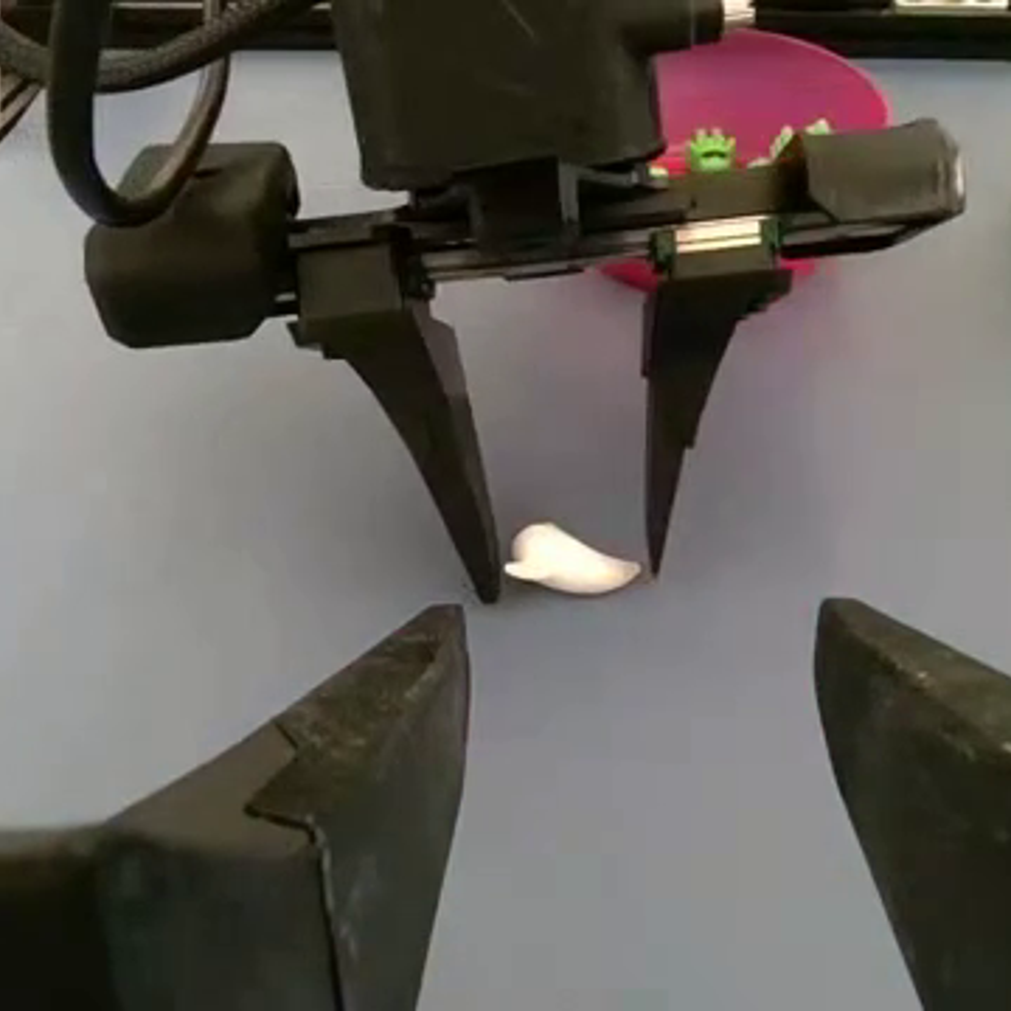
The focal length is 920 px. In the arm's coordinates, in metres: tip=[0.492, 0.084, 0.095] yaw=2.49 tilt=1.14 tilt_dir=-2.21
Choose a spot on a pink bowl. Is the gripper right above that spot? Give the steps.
Pink bowl: pixel (745, 85)
Where the gripper would land: (620, 939)
Gap right in the picture ≈ 0.061 m
Gap up in the picture ≈ 0.288 m
Picture right, in the arm's axes = (cos(yaw), sin(yaw)) = (cos(2.49), sin(2.49)) = (-0.795, 0.606)
Picture up, in the arm's axes = (-sin(yaw), cos(yaw)) = (-0.606, -0.795)
Move = gap right × picture right + gap up × picture up = 0.061 × (-0.795, 0.606) + 0.288 × (-0.606, -0.795) = (-0.223, -0.192) m
New position = tip + move = (0.492, 0.084) + (-0.223, -0.192) = (0.269, -0.108) m
Length of the move = √((-0.223)² + (-0.192)²) = 0.294 m
Lined up (within 0.02 m)? 0.294 ≥ 0.02, so no
